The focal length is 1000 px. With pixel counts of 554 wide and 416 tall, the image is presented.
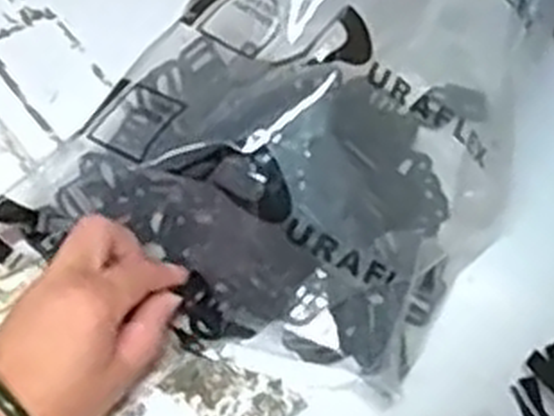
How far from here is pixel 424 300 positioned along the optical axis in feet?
1.863

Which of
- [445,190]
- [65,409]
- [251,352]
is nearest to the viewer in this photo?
[65,409]

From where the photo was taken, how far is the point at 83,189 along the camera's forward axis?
58.9 cm

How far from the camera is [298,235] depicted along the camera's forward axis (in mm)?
507

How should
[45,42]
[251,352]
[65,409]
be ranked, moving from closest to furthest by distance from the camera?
[65,409], [251,352], [45,42]

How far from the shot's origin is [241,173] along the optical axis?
511mm

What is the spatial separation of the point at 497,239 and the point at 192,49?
22.1 cm

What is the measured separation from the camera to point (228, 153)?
51.0 cm

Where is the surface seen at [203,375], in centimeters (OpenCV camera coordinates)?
(-4.0, 9.0, 54.6)

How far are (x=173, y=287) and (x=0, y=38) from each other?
25.0cm

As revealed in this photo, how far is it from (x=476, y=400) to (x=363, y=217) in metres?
0.122

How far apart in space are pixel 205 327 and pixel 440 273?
0.449ft

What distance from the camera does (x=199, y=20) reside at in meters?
0.580

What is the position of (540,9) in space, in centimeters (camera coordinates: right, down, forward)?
(17.2, -12.9, 64.1)

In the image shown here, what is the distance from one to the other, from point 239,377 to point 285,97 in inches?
6.05

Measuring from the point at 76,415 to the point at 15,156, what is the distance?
20.2 cm

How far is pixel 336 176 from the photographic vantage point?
0.513m

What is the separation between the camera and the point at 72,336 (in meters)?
0.474

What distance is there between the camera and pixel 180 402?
0.537m

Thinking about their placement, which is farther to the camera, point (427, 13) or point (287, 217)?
point (427, 13)

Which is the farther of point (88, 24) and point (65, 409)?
point (88, 24)

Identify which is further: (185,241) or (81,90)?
(81,90)

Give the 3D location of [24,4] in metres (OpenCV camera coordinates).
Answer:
(-0.179, -0.144, 0.702)
